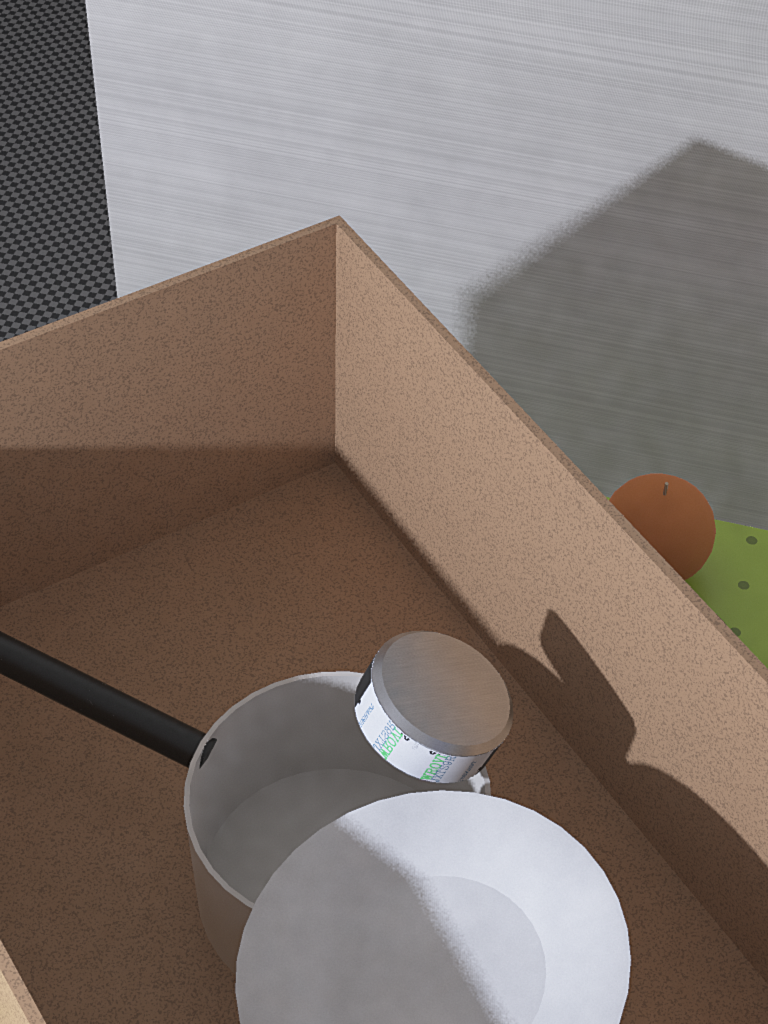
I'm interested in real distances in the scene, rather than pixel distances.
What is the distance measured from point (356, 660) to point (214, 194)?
0.576 meters

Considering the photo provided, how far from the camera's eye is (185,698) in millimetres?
1204

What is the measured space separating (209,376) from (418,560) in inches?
7.62

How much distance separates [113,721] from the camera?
107.1cm

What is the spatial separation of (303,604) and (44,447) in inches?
8.08

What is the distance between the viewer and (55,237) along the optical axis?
2983 millimetres

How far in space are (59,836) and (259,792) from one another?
0.123 metres

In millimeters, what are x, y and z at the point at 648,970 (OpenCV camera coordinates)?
(151, 262, 1082)

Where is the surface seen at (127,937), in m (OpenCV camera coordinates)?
(-0.148, 0.245, 1.088)

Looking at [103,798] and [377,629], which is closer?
[103,798]

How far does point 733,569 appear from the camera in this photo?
50.85 inches

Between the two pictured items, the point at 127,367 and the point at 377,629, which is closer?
the point at 127,367

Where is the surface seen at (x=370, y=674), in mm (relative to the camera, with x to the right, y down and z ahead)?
(-7, 89, 1034)

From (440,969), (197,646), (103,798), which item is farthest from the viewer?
(197,646)

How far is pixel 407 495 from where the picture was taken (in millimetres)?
1256

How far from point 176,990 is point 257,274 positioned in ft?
1.425

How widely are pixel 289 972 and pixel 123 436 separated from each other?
39.2 centimetres

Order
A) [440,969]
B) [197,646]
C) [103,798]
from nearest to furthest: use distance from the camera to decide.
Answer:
[440,969]
[103,798]
[197,646]

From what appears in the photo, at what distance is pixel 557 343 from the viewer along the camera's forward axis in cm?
166.7

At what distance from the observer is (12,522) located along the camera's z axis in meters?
1.204

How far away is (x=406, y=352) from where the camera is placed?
117.0cm

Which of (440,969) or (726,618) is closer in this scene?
(440,969)

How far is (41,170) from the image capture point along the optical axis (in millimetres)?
3097
